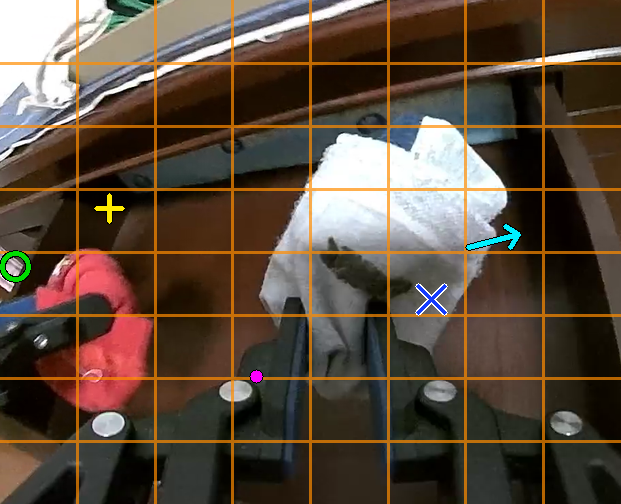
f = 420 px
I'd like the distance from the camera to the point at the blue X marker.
11.0 centimetres
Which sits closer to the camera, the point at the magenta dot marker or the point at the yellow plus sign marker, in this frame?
The point at the magenta dot marker
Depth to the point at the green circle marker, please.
57.6 centimetres
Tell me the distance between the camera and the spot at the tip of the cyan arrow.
23.1 centimetres
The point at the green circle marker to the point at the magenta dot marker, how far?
68.8 centimetres
